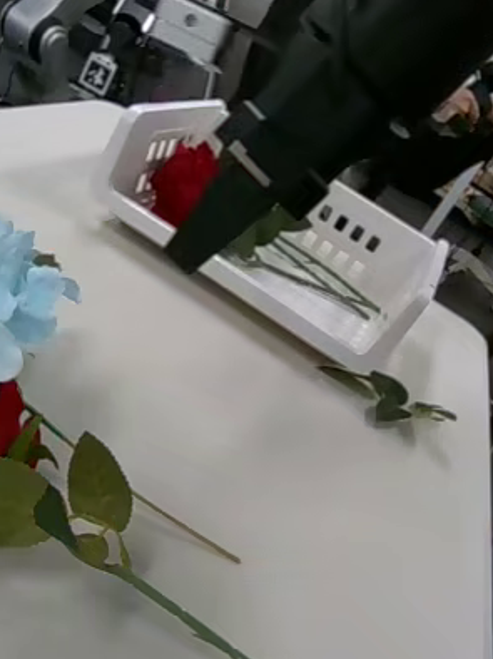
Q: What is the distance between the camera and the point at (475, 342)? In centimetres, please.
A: 99.4 centimetres
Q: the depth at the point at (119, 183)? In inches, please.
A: 28.6 inches
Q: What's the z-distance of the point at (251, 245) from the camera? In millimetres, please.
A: 771 millimetres
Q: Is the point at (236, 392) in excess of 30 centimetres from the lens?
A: yes
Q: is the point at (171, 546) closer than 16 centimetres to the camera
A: no
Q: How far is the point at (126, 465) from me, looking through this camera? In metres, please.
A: 0.440 metres
